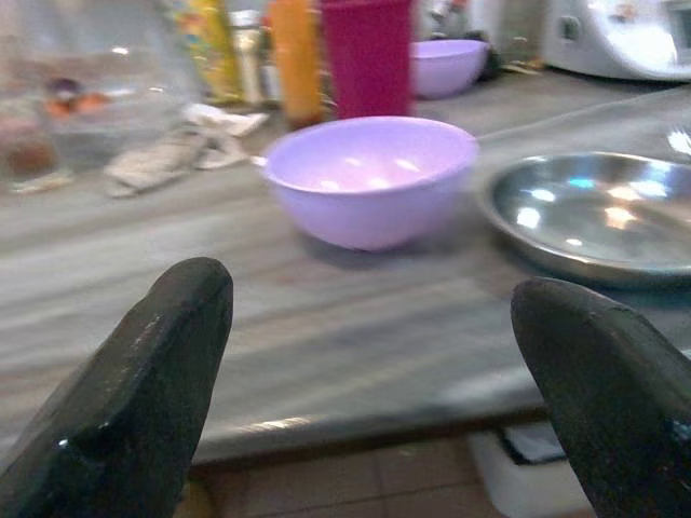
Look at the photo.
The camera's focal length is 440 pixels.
Camera-wise, pixel 574,222 or pixel 23,132, which is closer? -> pixel 574,222
Can you tell how far pixel 326,180 is from the camera (centimeters)? -> 33.1
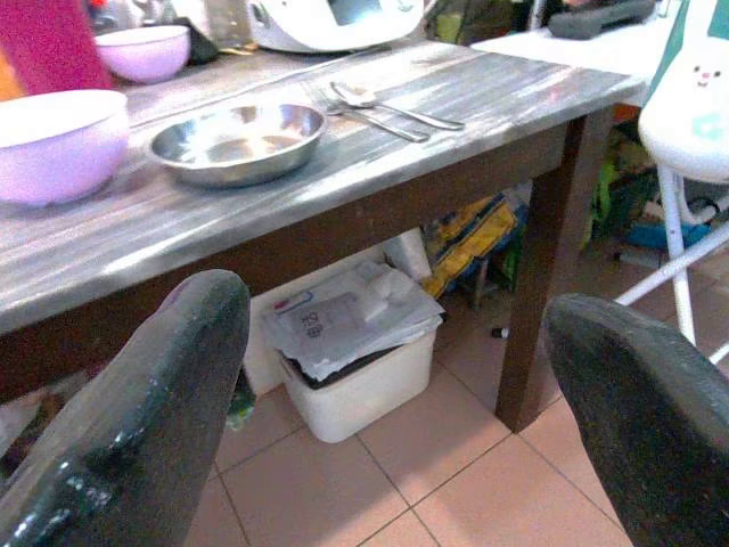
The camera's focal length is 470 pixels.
Camera-wise, pixel 191,279 or pixel 388,131, which is closer? -> pixel 191,279
Can you tell how far pixel 681,347 is from the camera (centimeters)? -> 7.0
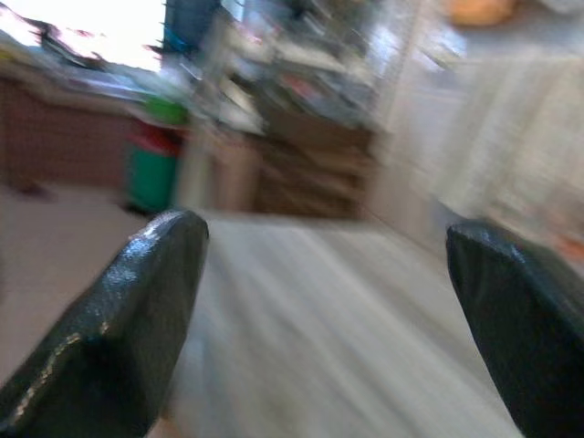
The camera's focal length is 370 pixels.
Camera-wise, pixel 346,247 or pixel 359,316, which is closer? -> pixel 359,316
Can you tell how far pixel 367,414 is from the camera (centimeters)? -> 22.6
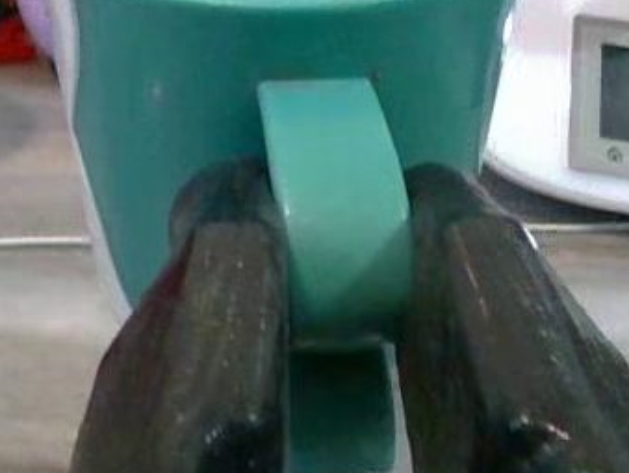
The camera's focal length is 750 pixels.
Camera-wise, pixel 613,17 or pixel 628,303, which is closer? -> pixel 628,303
Can you tell how far pixel 466,143 is from the camera (centimeters)? -> 12.3
